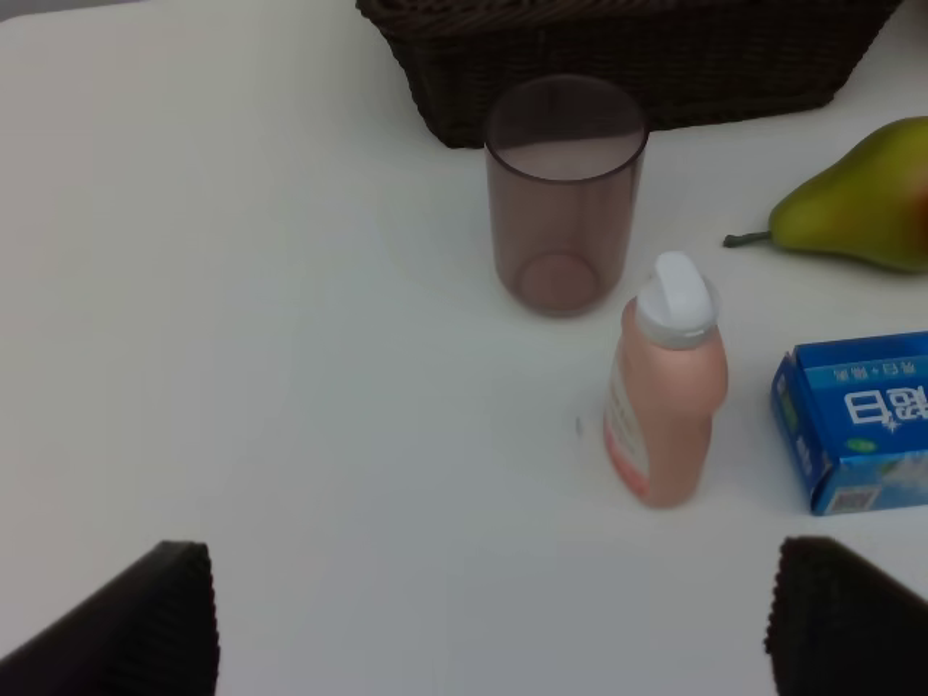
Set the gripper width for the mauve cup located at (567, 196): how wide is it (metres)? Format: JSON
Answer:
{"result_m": 0.053}
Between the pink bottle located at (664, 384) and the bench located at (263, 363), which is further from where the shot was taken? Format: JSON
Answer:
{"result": "bench"}
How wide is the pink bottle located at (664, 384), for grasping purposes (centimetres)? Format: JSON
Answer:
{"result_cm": 3.7}
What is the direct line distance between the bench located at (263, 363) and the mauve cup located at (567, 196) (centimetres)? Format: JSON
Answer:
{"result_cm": 13.9}
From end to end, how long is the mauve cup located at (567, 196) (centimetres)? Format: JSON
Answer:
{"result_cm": 8.9}
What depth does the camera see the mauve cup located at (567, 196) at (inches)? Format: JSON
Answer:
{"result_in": 11.6}
